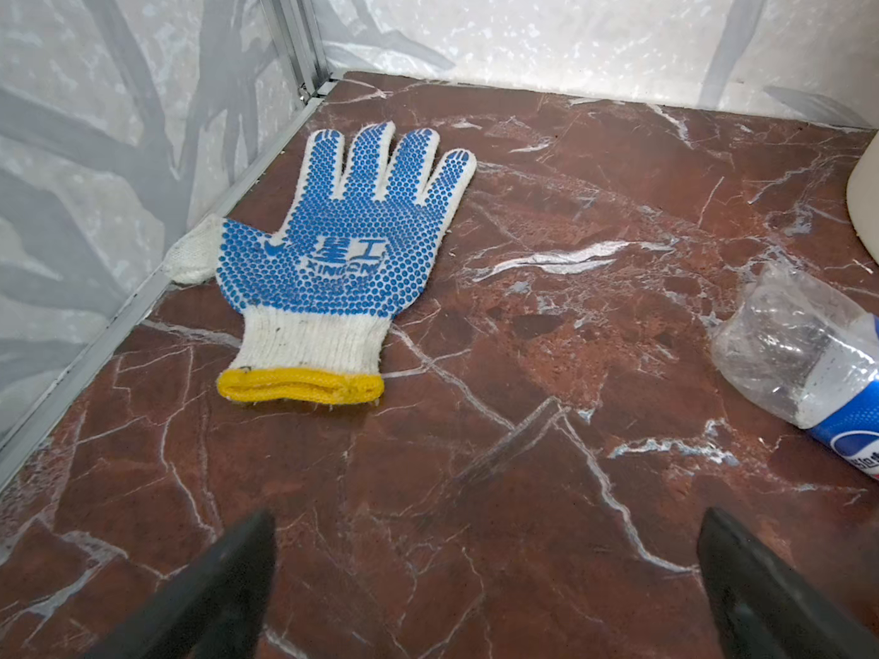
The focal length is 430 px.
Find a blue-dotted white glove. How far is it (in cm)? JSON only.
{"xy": [318, 283], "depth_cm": 23.4}
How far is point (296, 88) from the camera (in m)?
0.43
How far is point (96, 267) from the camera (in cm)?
27.4
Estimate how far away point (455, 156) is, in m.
0.31
